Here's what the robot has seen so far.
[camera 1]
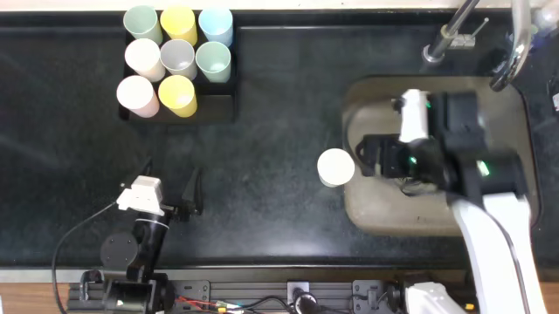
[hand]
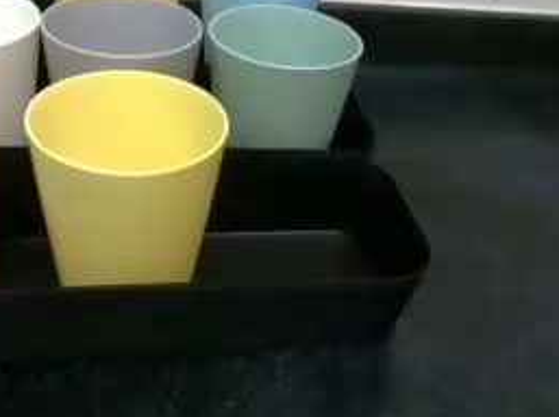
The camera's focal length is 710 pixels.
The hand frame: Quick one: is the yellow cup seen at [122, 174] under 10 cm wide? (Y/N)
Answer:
Y
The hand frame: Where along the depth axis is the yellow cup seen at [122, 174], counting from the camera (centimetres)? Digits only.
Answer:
22.6
